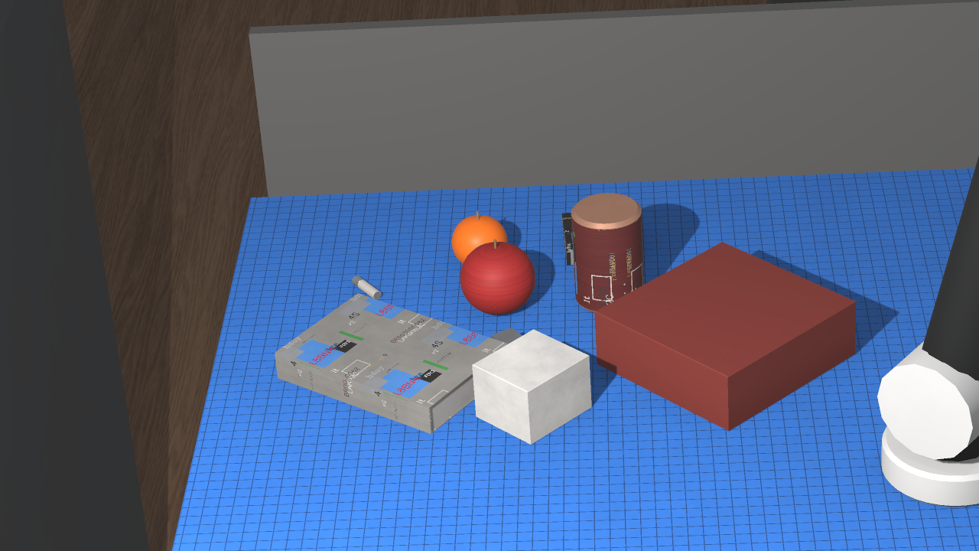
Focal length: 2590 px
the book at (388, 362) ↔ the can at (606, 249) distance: 0.26 meters
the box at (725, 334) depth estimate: 2.57 meters
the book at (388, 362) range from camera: 2.62 meters
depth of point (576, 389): 2.56 meters
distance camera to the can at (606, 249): 2.69 meters
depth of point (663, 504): 2.44 meters
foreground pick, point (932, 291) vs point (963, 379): point (963, 379)
